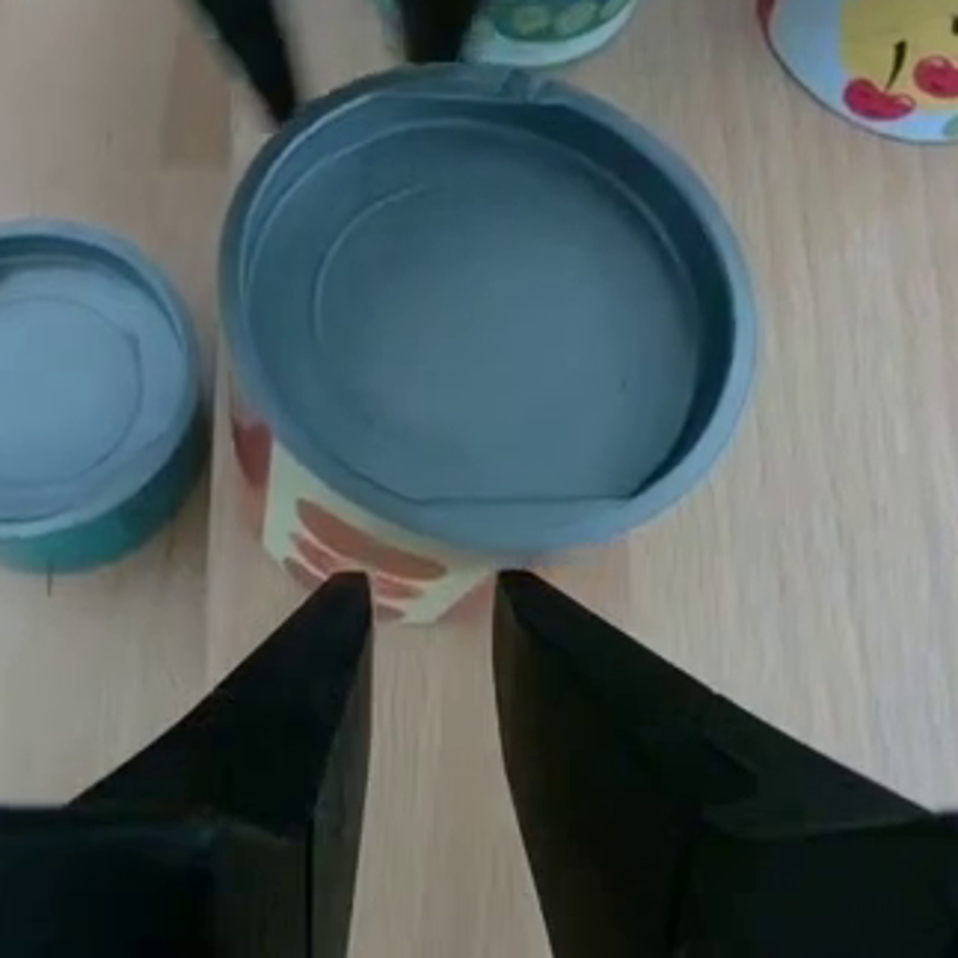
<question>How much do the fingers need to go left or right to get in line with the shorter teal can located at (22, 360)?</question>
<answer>7.2 centimetres to the left</answer>
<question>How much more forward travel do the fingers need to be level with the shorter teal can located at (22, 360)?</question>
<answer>approximately 8.5 centimetres</answer>
